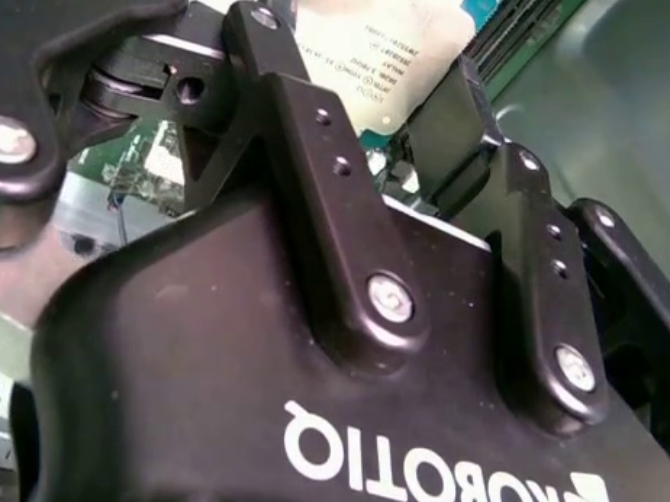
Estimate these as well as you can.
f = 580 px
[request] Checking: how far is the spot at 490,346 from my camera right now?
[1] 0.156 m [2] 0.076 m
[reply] [2]
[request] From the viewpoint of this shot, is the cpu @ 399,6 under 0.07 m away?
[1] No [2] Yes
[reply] [1]
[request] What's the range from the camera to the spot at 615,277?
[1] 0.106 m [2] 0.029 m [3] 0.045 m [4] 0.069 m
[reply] [1]
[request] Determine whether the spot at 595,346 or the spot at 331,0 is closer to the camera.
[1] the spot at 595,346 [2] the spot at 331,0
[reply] [1]
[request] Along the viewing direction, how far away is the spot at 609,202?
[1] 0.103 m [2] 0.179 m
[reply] [2]
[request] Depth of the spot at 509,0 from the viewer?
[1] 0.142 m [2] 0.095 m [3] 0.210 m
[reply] [3]
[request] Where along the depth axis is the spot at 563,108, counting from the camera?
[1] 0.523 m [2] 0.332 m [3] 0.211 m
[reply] [3]
